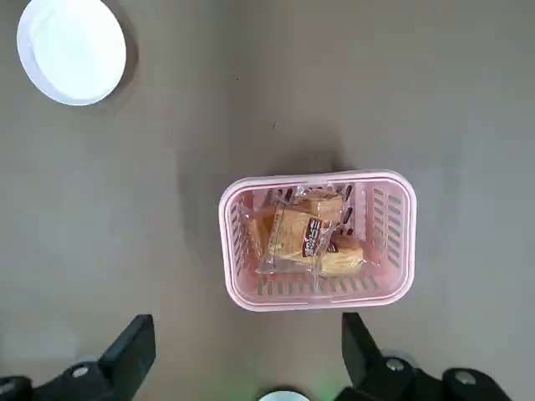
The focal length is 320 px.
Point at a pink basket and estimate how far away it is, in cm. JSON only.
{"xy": [381, 198], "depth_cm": 52.5}
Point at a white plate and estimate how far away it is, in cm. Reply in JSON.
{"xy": [71, 46], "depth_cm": 55.6}
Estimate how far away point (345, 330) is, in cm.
13.4
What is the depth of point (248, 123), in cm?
57.6
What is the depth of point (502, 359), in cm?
65.5
